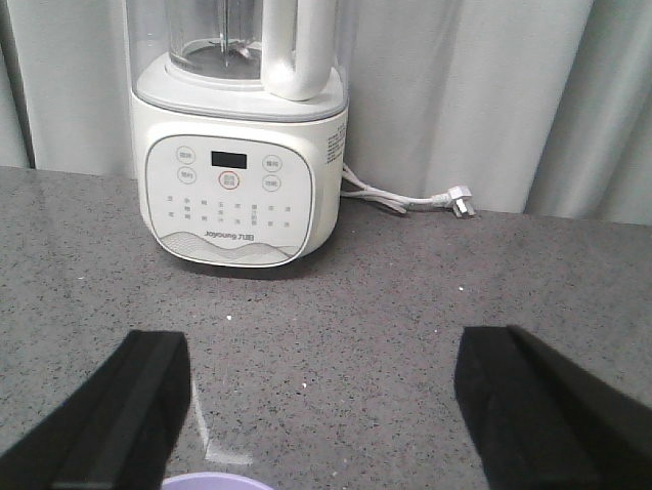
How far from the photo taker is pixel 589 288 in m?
0.548

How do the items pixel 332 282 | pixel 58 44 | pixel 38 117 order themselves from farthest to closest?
pixel 38 117, pixel 58 44, pixel 332 282

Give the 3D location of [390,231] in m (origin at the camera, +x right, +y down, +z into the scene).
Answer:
(0.077, -0.017, 0.603)

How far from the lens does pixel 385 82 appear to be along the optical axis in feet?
1.910

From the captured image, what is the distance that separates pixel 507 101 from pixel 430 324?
29.3 cm

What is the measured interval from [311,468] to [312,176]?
229mm

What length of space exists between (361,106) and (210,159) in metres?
0.238

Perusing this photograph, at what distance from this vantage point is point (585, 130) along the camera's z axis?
0.619 m

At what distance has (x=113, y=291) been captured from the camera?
47.5 centimetres

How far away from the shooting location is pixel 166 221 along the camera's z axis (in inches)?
18.28

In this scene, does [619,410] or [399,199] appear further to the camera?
[399,199]

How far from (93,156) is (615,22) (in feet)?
2.071

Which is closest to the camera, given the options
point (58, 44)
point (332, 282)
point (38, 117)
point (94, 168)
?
point (332, 282)

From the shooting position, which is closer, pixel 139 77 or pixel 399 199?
pixel 139 77

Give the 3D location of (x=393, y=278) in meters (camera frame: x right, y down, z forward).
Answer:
(0.070, 0.035, 0.529)

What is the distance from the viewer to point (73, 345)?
0.419 metres

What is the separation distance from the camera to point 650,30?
549 millimetres

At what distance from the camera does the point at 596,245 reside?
2.030 ft

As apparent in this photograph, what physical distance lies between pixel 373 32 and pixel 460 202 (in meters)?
0.229

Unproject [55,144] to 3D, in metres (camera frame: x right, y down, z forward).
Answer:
(-0.333, -0.125, 0.628)

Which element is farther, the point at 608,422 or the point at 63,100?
the point at 63,100

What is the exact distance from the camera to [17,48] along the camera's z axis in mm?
559

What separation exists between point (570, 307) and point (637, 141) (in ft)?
0.890
